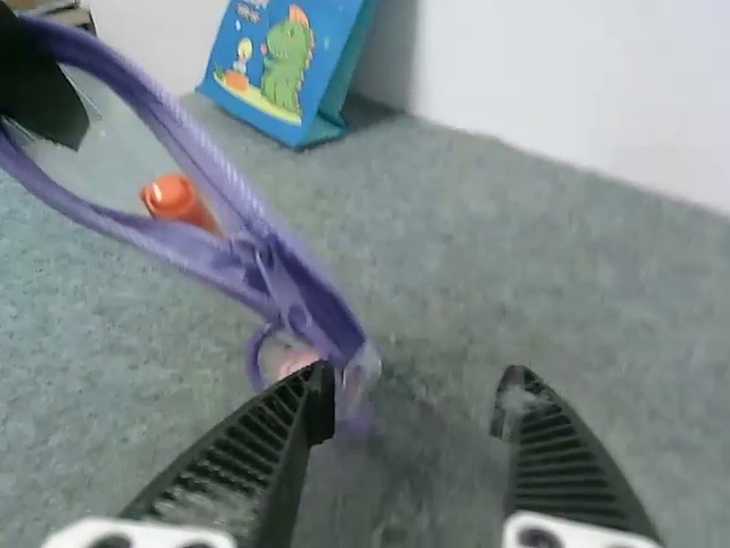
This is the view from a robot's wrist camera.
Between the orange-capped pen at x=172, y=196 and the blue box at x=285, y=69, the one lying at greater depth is the blue box.
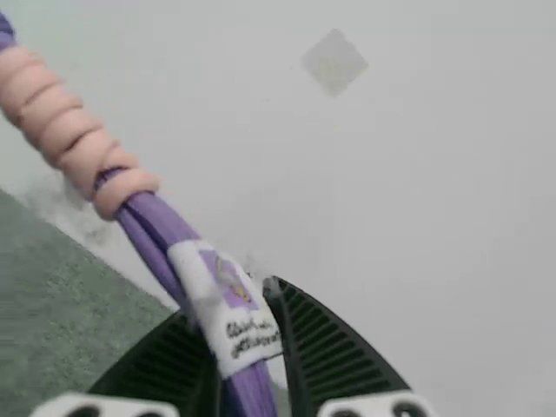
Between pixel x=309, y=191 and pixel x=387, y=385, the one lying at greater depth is pixel x=309, y=191.
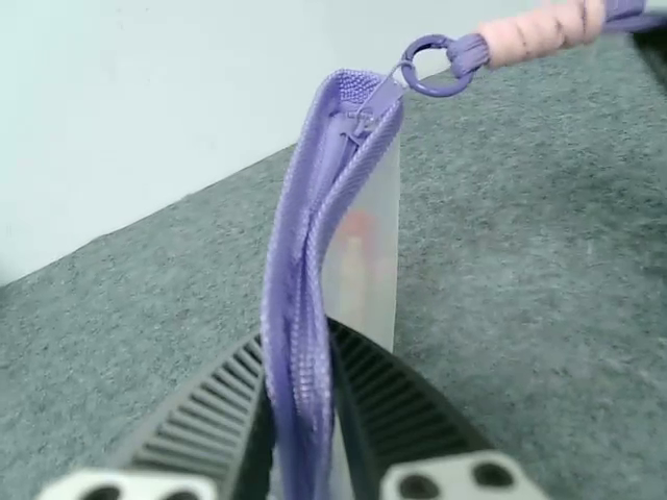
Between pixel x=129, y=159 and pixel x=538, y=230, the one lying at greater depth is pixel x=129, y=159.
